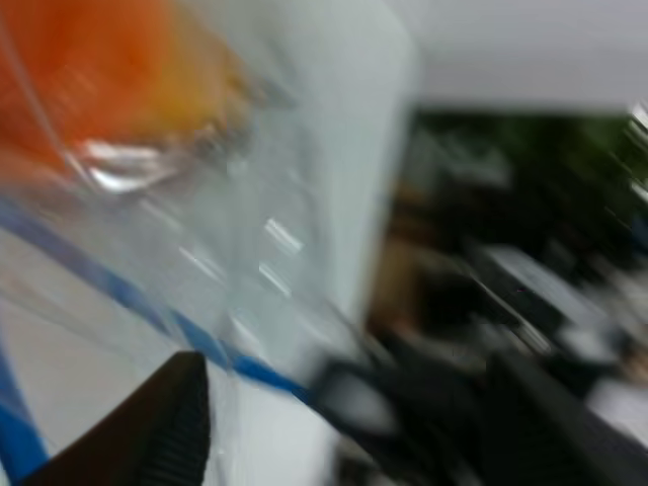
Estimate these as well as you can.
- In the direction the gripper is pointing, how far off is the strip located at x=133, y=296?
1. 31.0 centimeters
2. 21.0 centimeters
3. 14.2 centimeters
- 3
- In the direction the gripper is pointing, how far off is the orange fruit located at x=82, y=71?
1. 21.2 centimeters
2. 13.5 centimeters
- 2
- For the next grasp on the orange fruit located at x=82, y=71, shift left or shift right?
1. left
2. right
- 1
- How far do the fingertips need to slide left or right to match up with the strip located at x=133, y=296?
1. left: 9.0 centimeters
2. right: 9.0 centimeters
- 1
